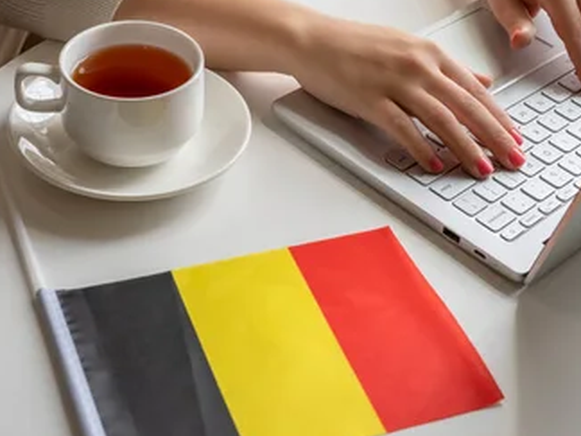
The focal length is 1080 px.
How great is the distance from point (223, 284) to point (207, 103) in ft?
0.61

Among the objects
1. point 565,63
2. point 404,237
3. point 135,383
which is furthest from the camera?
point 565,63

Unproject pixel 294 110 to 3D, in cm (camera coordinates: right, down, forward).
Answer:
(0, -8, 85)

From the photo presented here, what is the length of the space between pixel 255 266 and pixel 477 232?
155 millimetres

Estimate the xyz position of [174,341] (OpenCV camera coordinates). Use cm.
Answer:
(-7, 8, 67)

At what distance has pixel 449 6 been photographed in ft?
3.29

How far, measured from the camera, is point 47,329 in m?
0.67

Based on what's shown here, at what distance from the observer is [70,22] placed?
2.94ft

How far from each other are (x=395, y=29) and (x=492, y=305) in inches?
10.3

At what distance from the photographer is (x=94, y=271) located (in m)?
0.71

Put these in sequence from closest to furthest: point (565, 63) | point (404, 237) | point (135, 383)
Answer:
point (135, 383) < point (404, 237) < point (565, 63)

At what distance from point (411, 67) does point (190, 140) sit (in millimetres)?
178

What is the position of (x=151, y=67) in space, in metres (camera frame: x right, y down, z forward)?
(-0.10, -0.11, 0.79)

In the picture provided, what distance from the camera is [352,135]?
835 millimetres

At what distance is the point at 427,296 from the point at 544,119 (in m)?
0.22

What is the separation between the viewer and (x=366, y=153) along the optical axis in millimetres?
821

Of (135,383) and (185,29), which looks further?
(185,29)

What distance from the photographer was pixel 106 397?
0.64m

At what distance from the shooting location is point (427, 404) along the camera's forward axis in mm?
655

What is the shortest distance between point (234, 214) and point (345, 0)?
31 cm

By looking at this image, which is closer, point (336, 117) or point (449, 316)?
point (449, 316)

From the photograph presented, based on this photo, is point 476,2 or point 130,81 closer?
point 130,81

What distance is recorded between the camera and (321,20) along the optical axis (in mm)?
878
